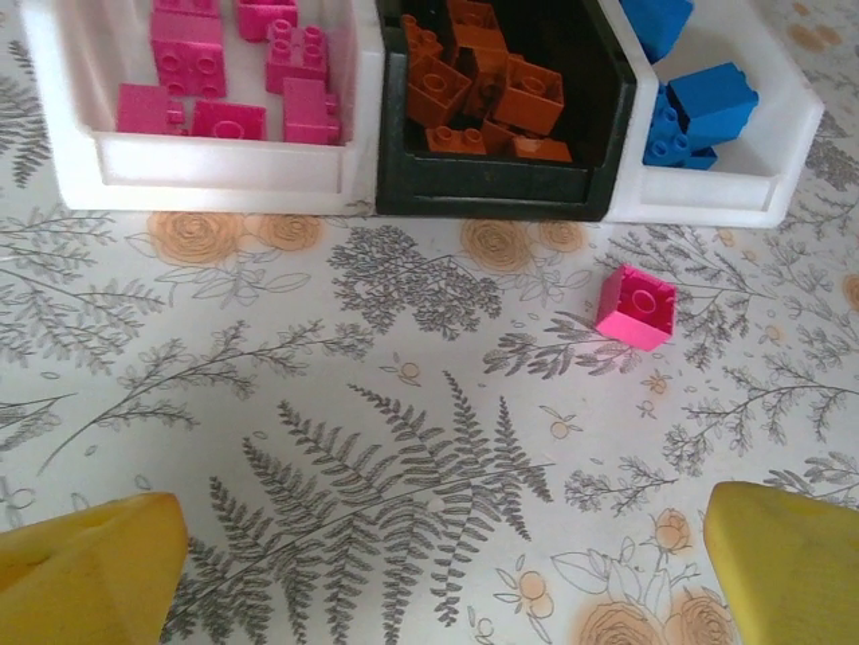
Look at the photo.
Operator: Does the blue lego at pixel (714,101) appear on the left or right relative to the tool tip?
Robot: Right.
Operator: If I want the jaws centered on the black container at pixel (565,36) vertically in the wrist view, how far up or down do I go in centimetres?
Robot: Up by 8.9 centimeters.
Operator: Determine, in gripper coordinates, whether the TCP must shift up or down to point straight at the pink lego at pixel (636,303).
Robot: Down.
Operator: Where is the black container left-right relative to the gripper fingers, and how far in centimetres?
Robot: Right by 6.8 centimeters.
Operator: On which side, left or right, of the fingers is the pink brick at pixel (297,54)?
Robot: Left.
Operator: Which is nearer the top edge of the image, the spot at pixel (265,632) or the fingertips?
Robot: The fingertips.
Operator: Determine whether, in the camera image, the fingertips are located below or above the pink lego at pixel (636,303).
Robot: Below.
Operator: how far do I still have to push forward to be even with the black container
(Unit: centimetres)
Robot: 25.1 centimeters.
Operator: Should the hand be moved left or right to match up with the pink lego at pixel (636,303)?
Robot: Right.
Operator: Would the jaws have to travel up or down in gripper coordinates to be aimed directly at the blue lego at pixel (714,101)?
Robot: Up.
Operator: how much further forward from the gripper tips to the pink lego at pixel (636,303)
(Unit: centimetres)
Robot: 17.1 centimeters.
